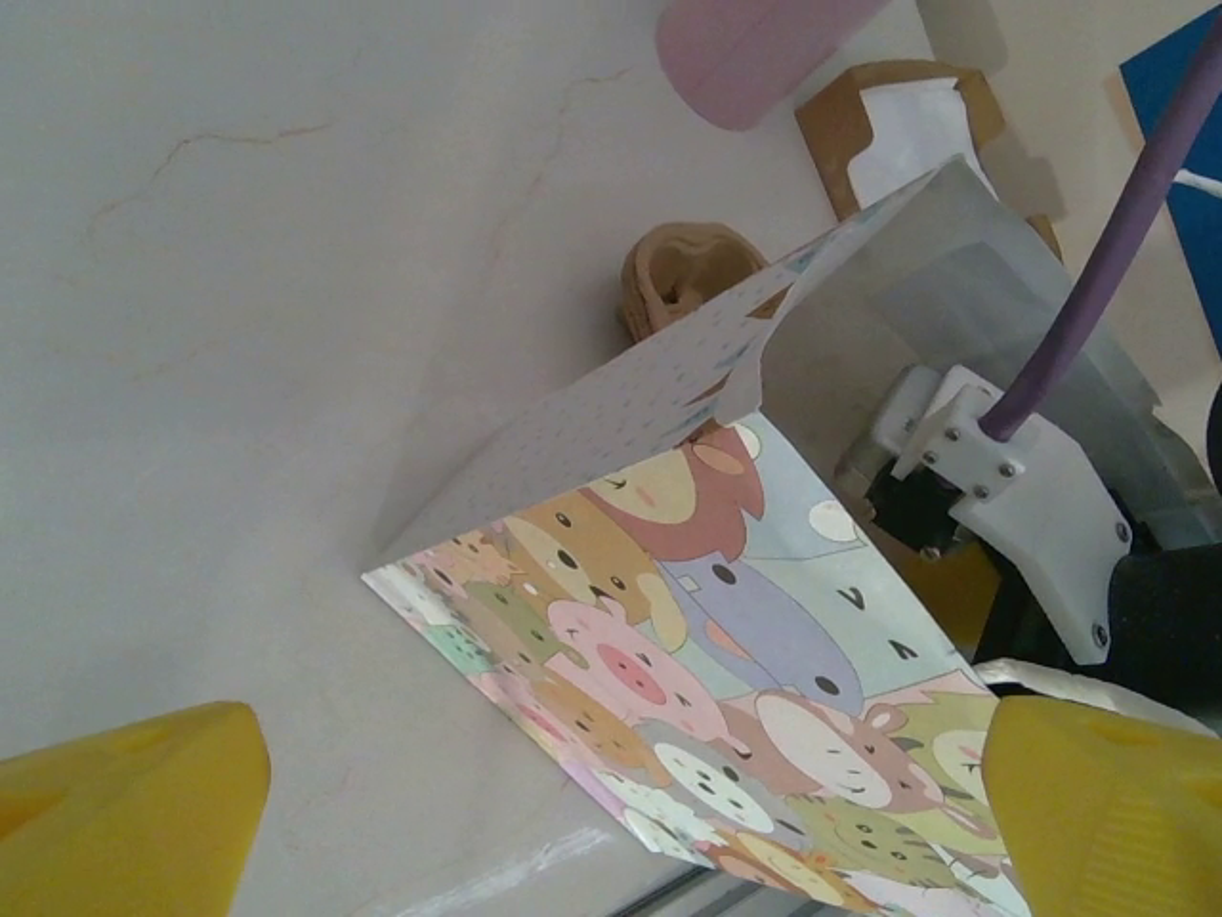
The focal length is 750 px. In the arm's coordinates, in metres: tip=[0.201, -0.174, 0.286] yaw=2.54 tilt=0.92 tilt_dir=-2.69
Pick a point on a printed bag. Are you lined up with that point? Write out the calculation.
Printed bag: pixel (726, 726)
Going straight down, the gripper lands at: (274, 713)
Gap right in the image ≈ 0.102 m
Gap up in the image ≈ -0.004 m
Image right, in the arm's axes = (cos(yaw), sin(yaw)) = (cos(2.54), sin(2.54)) = (-0.824, 0.566)
Image up, in the arm's axes = (-sin(yaw), cos(yaw)) = (-0.566, -0.824)
Move = gap right × image right + gap up × image up = 0.102 × (-0.824, 0.566) + (-0.004) × (-0.566, -0.824) = (-0.082, 0.061) m
New position = tip + move = (0.201, -0.174) + (-0.082, 0.061) = (0.119, -0.113) m
Distance to move = √((-0.082)² + 0.061²) = 0.102 m
Lined up (within 0.02 m)? 0.102 ≥ 0.02, so no
